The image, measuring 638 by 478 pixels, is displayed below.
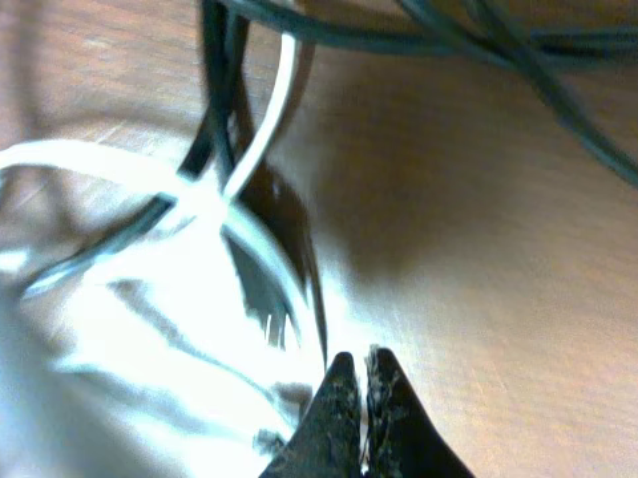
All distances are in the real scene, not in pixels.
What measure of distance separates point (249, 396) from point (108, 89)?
8.5cm

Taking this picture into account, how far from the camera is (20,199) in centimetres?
10.8

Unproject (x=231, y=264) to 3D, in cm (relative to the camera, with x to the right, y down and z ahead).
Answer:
(-2.1, 0.6, 11.0)

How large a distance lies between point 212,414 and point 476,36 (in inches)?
4.70

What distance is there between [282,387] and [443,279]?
0.053m

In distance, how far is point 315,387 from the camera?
0.393 feet

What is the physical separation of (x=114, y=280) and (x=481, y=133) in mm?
98

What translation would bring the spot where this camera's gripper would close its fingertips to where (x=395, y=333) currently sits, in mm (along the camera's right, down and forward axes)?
(13, -9, 20)

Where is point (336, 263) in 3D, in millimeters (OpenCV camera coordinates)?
(5, 6, 110)

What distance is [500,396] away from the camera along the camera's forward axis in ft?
0.392

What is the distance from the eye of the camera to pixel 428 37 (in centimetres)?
9.3

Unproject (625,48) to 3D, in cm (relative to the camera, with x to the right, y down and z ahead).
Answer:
(6.9, -4.3, 9.1)

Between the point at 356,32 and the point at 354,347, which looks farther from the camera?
the point at 354,347

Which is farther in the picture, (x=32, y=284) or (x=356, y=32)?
(x=32, y=284)

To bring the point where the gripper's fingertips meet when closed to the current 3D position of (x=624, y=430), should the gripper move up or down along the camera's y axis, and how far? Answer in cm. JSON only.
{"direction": "down", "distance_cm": 2.3}

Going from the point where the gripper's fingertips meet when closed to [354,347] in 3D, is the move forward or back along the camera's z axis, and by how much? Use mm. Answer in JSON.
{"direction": "forward", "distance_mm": 21}

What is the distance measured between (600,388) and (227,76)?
0.427ft

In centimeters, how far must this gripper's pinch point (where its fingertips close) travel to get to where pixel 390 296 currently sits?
2.8

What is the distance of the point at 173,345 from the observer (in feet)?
0.389

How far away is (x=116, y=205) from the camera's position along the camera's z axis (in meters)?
0.107

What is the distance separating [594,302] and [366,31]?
9.1 centimetres

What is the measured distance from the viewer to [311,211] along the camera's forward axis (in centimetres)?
10.7

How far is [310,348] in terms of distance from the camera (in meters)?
0.116

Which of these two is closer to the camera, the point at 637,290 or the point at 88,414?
the point at 637,290

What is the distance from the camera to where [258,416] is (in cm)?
12.4
